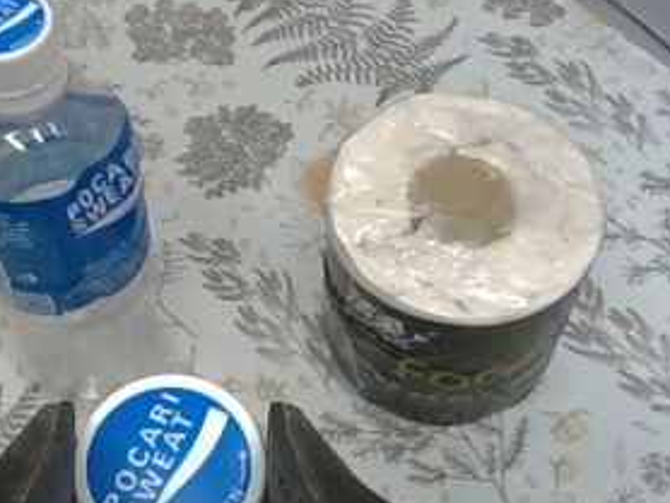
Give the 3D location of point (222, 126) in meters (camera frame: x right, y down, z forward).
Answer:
(-0.060, -0.066, 0.506)

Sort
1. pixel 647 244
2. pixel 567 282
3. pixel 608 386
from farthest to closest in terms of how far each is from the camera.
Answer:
pixel 647 244 > pixel 608 386 > pixel 567 282

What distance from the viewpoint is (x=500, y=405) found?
0.411m

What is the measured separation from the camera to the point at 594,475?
16.06 inches

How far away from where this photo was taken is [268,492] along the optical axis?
114 mm

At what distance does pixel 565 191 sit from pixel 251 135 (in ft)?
0.650

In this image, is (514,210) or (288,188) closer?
(514,210)

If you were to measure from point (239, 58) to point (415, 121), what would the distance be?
0.620ft

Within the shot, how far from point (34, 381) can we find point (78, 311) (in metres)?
0.107

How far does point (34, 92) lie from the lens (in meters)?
0.262

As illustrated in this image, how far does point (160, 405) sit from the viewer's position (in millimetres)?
130

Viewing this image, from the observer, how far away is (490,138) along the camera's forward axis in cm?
36.4

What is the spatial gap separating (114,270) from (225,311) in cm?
12.3

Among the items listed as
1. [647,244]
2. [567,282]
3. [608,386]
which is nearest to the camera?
[567,282]

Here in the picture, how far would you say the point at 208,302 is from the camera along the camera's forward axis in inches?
17.63

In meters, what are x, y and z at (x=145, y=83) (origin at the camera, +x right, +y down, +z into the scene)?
(-0.105, -0.094, 0.522)

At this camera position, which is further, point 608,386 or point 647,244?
point 647,244

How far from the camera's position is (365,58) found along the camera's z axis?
0.533 meters

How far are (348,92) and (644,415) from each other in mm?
220

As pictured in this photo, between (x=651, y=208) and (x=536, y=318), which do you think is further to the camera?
(x=651, y=208)

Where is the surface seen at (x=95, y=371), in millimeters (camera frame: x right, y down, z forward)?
(-104, 52, 402)

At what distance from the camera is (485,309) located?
33.4 cm

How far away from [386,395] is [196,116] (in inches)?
7.65
